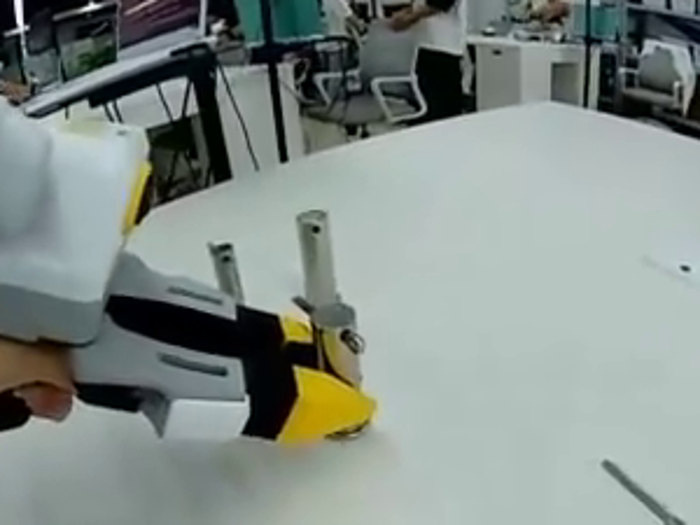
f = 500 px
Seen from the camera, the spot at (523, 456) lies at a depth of 205mm.
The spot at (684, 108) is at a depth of 3542mm.
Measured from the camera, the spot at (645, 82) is 3786mm away.
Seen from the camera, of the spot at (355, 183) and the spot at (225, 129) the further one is the spot at (225, 129).
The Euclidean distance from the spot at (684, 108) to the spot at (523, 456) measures 4694mm.
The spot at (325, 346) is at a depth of 203mm.
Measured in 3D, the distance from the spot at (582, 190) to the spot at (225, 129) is 1794mm.
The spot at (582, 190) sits 503mm from the camera.
